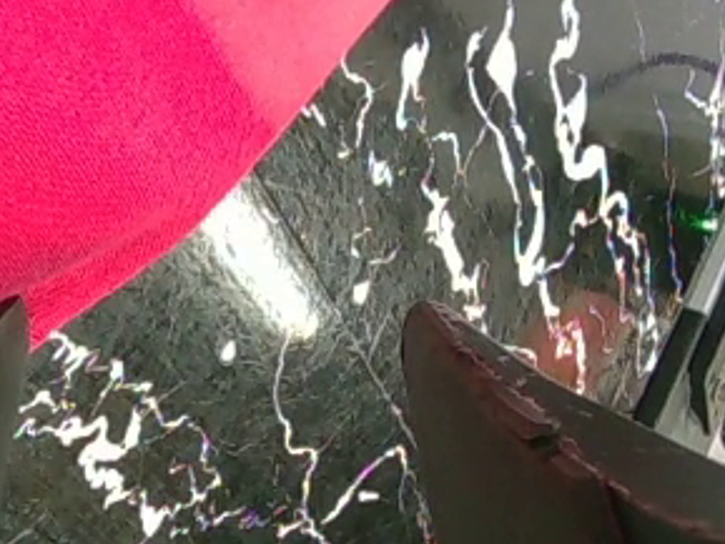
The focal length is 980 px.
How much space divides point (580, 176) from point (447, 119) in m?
0.104

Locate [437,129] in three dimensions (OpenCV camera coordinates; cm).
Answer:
(1.9, -3.7, 25.3)

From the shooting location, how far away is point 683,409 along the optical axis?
0.554 meters

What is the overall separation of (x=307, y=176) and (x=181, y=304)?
0.140ft

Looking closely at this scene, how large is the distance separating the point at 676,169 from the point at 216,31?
34.7cm

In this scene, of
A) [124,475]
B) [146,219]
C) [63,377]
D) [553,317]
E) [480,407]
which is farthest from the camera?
[553,317]

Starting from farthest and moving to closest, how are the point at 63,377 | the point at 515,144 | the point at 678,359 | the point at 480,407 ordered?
the point at 678,359 > the point at 515,144 > the point at 63,377 > the point at 480,407

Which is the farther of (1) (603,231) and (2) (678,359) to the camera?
(2) (678,359)

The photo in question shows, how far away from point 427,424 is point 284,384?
0.094 m

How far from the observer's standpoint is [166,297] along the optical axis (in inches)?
7.20

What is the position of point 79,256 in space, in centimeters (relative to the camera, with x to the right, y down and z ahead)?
(-3.8, -0.2, 12.9)

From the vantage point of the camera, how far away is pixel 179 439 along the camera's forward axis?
0.199m

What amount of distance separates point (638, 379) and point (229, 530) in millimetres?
297

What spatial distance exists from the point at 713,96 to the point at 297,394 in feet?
0.999

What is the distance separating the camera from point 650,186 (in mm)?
415

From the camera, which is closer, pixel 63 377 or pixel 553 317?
pixel 63 377

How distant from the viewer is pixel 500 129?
0.285m

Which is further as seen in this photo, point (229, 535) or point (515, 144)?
point (515, 144)

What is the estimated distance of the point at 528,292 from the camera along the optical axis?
1.099 feet

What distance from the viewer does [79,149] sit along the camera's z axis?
0.389ft

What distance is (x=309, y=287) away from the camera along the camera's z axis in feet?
0.732

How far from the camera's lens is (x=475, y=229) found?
288 millimetres

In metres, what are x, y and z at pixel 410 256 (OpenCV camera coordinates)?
(0.012, -0.004, 0.260)
